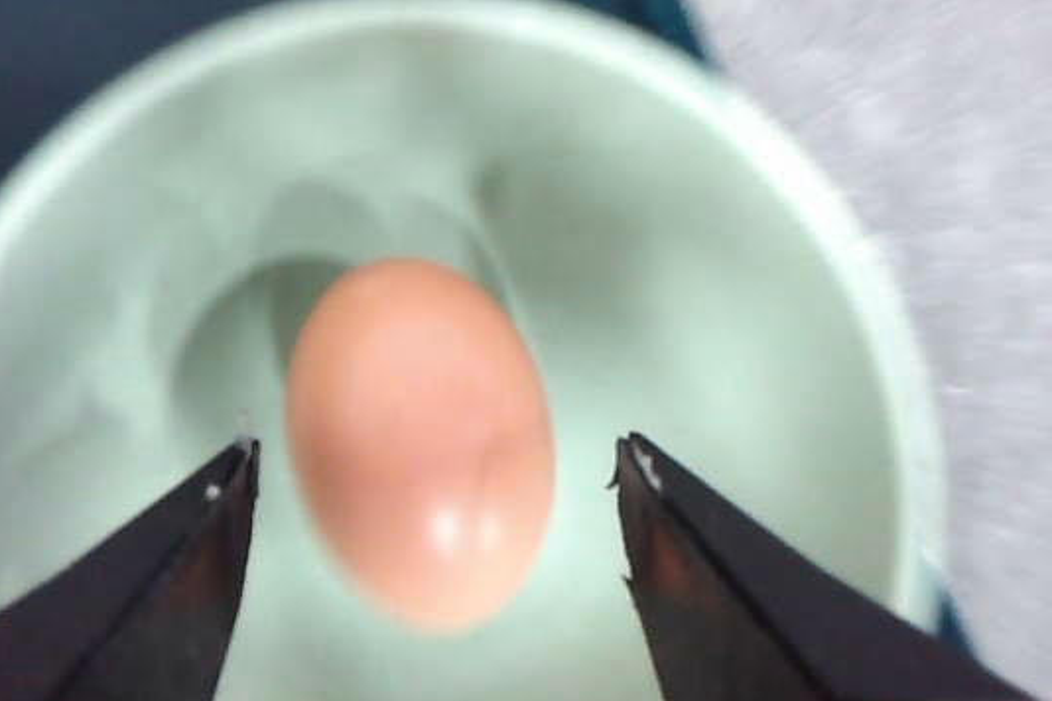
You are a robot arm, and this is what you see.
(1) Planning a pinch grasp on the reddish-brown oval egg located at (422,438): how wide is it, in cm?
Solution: About 4.4 cm, judging by the image.
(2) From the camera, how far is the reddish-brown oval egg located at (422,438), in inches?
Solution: Looks like 5.4 in.
